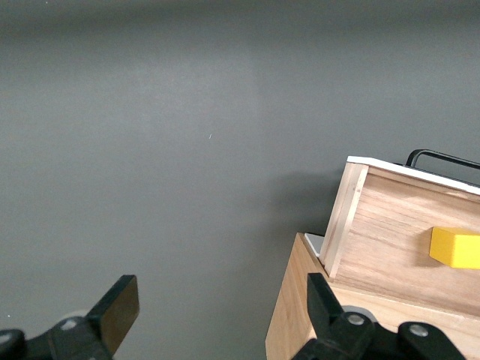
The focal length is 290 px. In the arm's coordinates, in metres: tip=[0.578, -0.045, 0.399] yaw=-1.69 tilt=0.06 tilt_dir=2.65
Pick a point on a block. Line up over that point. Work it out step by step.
Block: at (457, 248)
Spot straight below the gripper: (241, 185)
Error right in the image ≈ 0.299 m
Error up in the image ≈ -0.064 m
Image right, in the arm's axes = (cos(yaw), sin(yaw)) = (cos(-1.69), sin(-1.69)) = (-0.119, -0.993)
Image up, in the arm's axes = (-sin(yaw), cos(yaw)) = (0.993, -0.119)
Move = error right * image right + error up * image up = 0.299 * (-0.119, -0.993) + (-0.064) * (0.993, -0.119) = (-0.099, -0.289) m
Target = tip + move = (0.578, -0.045) + (-0.099, -0.289) = (0.479, -0.334) m
Distance to move = sqrt((-0.099)^2 + (-0.289)^2) = 0.305 m
Lined up to begin with (within 0.02 m)? 0.305 >= 0.02, so no
